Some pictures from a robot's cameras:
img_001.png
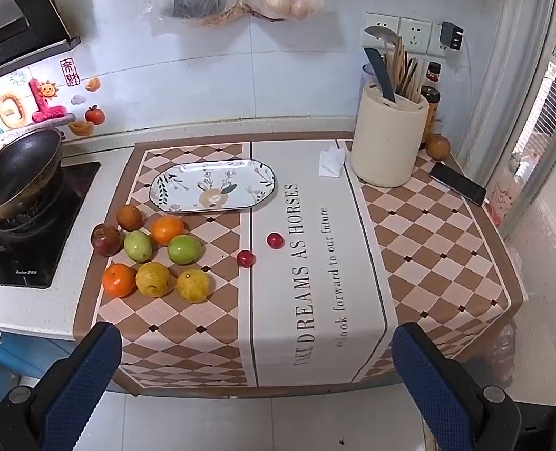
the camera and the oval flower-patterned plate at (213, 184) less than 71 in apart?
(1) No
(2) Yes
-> (2) Yes
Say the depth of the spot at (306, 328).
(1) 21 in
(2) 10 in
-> (1) 21 in
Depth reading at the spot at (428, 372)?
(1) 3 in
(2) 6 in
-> (1) 3 in
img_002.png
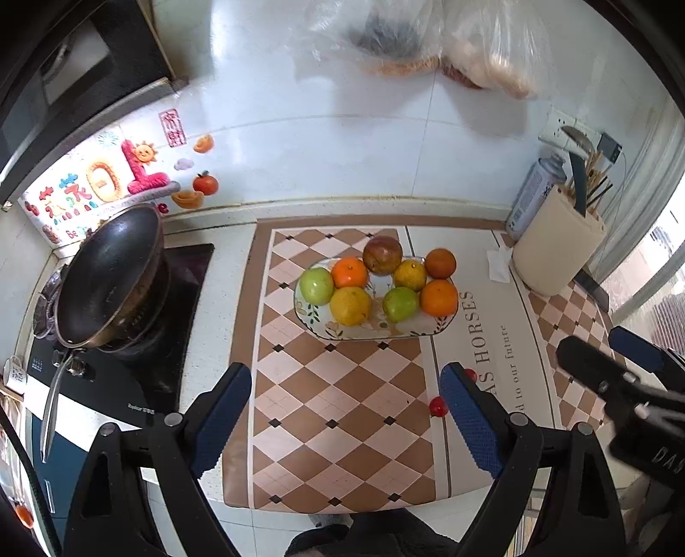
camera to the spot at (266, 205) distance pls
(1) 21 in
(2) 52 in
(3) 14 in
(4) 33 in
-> (1) 21 in
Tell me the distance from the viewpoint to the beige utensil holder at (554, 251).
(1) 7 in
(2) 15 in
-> (2) 15 in
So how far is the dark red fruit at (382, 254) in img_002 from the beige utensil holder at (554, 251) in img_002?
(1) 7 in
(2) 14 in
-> (2) 14 in
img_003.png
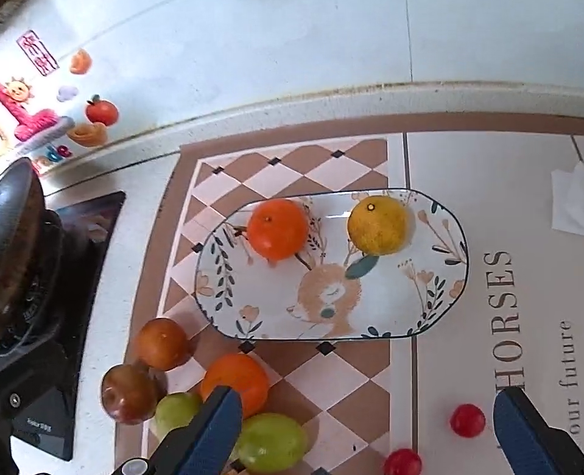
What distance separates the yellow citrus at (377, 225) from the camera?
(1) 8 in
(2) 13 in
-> (2) 13 in
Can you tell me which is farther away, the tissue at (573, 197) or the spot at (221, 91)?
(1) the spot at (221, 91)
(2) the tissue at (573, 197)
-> (1) the spot at (221, 91)
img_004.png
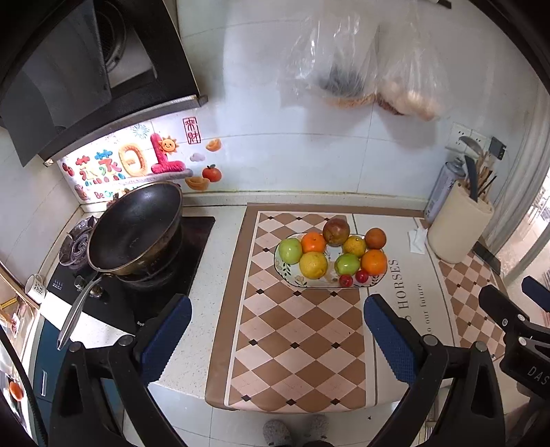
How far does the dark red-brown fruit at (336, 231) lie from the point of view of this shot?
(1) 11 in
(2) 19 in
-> (2) 19 in
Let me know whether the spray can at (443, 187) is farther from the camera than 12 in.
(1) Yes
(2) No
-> (1) Yes
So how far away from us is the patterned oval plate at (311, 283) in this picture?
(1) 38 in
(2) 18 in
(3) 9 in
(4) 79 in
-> (2) 18 in
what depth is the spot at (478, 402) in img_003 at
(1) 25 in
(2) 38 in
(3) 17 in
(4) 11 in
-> (4) 11 in
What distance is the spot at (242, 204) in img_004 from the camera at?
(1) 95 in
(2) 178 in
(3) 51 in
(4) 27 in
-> (4) 27 in
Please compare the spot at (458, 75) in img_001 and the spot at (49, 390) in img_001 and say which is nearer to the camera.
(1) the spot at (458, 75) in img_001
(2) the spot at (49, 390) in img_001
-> (2) the spot at (49, 390) in img_001
